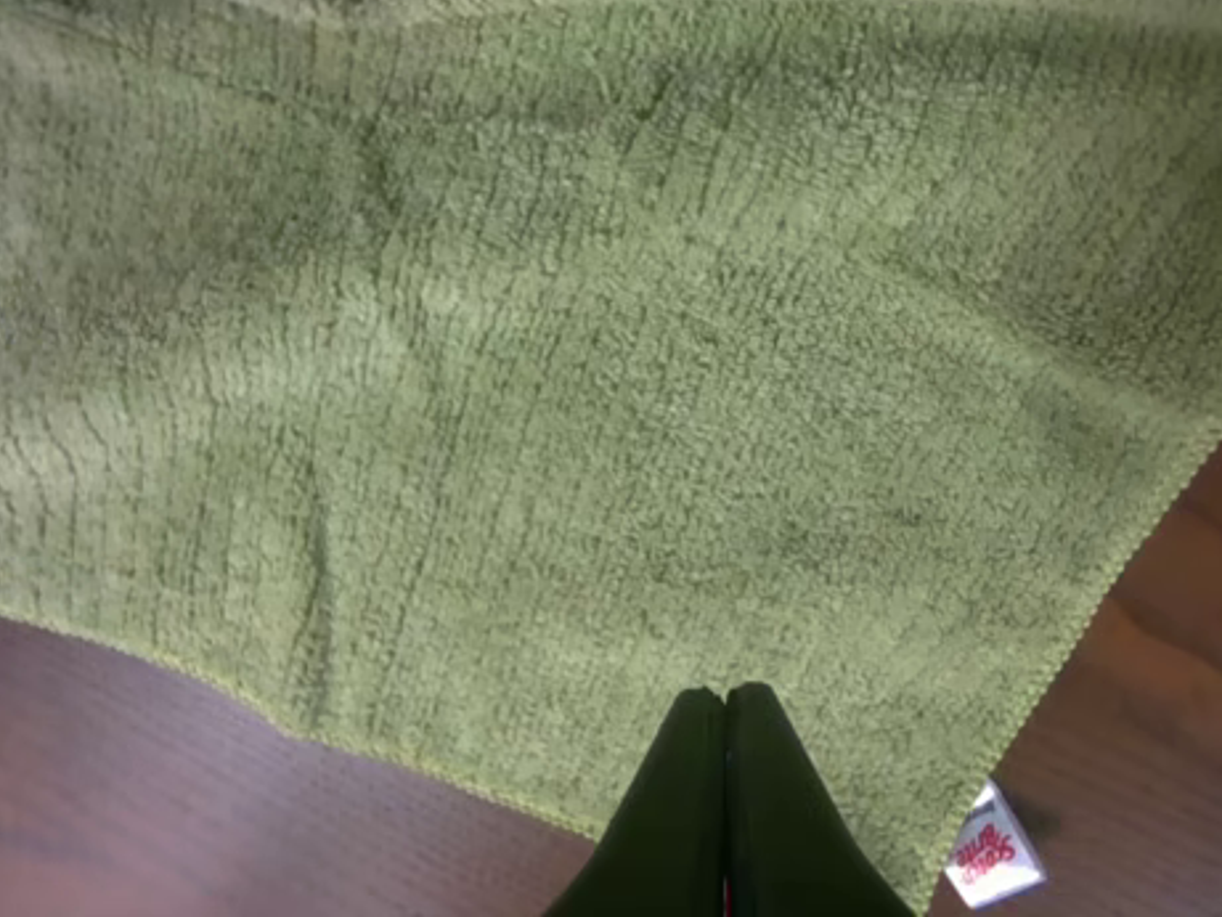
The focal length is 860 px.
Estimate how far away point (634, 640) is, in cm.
19.6
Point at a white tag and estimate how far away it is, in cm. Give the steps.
Position in the image: (995, 867)
Edge pixels: (948, 865), (1019, 830)
Apparent size = sqrt((1019 - 948)**2 + (865 - 830)**2) = 79 px
Actual size ~ 1.9 cm
Depth = focal length * actual size / apparent size = 860 * 1.9 / 79 = 20.7 cm
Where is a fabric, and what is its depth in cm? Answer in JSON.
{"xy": [547, 343], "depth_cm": 17.7}
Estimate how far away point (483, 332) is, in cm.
17.8
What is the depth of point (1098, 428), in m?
0.173
